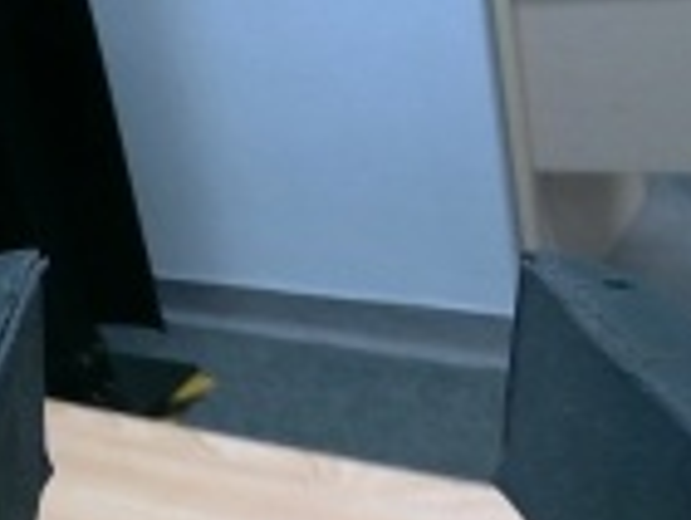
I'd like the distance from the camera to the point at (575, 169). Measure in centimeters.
Roughly 159.8 cm.
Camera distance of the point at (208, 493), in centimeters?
Roughly 62.1 cm from the viewpoint.
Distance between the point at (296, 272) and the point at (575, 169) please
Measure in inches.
About 21.1 in, straight-line.
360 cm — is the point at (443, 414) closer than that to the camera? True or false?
True.
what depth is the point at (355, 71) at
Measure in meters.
It's 1.646 m away.
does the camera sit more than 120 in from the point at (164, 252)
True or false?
False.
